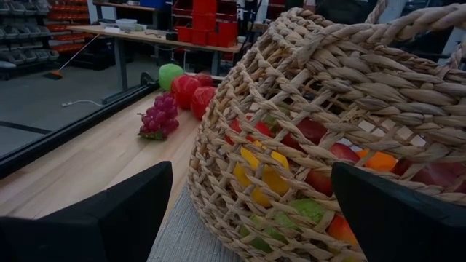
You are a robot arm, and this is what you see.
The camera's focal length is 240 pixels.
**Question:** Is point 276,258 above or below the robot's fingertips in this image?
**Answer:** In the image, point 276,258 is below the robot's fingertips.

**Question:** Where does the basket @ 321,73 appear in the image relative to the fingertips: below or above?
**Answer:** The basket @ 321,73 appears above the fingertips in the image.

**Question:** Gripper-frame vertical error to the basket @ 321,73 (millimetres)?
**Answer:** It's 40 mm up in the gripper's frame.

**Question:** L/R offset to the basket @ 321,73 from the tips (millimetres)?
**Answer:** My estimate is 43 mm right.

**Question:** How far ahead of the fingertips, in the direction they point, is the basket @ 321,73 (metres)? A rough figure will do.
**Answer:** The basket @ 321,73: 0.05 m.

